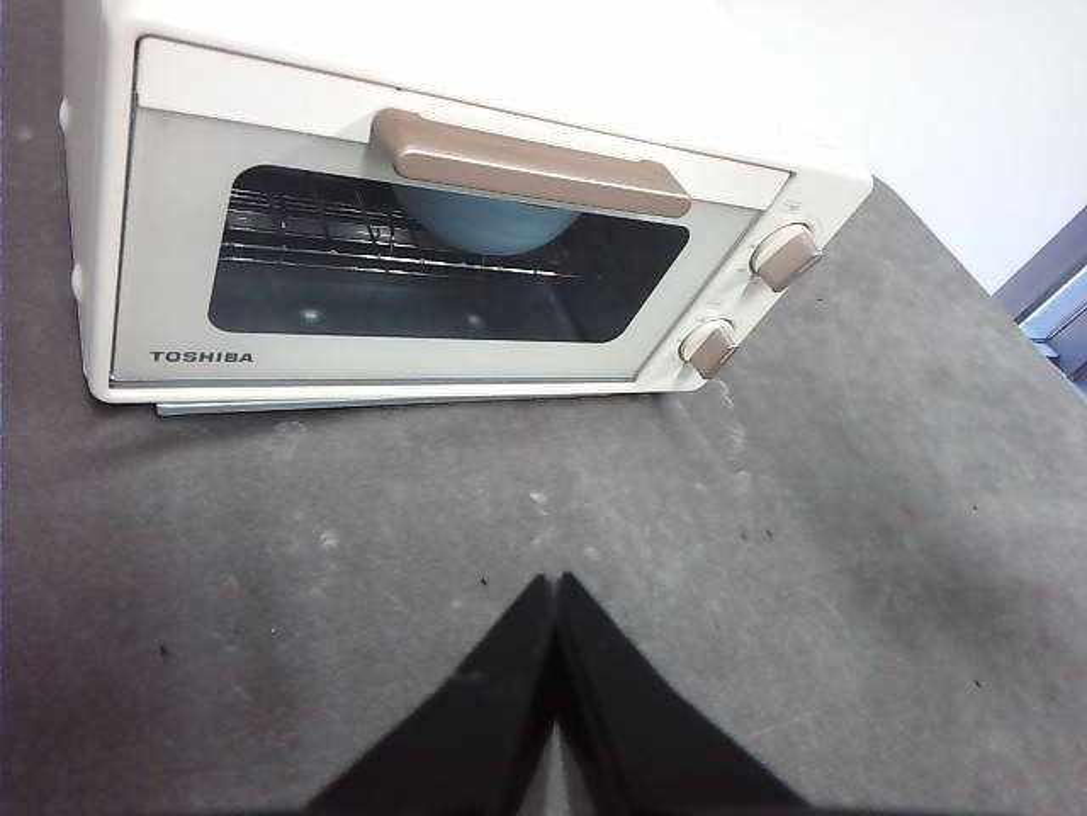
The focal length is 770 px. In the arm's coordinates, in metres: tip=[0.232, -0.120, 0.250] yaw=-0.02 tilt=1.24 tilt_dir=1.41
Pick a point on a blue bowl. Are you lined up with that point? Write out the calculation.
Blue bowl: pixel (481, 225)
Where the gripper would land if lowered straight down: below the picture
Gap right in the picture ≈ -0.008 m
Gap up in the picture ≈ 0.240 m
Picture right, in the arm's axes = (cos(yaw), sin(yaw)) = (cos(-0.02), sin(-0.02)) = (1.000, -0.020)
Picture up, in the arm's axes = (-sin(yaw), cos(yaw)) = (0.020, 1.000)
Move = gap right * picture right + gap up * picture up = -0.008 * (1.000, -0.020) + 0.240 * (0.020, 1.000) = (-0.003, 0.240) m
Target = tip + move = (0.232, -0.120) + (-0.003, 0.240) = (0.229, 0.120) m
Distance to move = sqrt((-0.003)^2 + 0.240^2) = 0.240 m
Lined up (within 0.02 m)? 0.240 >= 0.02, so no
